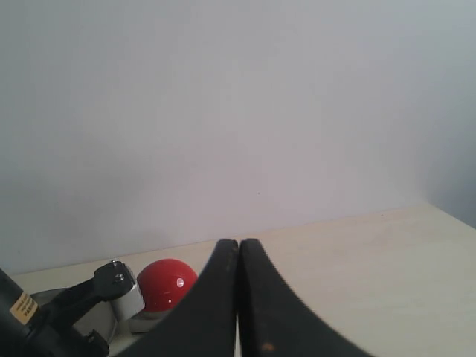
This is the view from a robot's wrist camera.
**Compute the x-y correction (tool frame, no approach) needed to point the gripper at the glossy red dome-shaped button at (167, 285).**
left: 8.5 cm, down: 23.9 cm

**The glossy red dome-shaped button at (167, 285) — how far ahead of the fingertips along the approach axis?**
28.9 cm

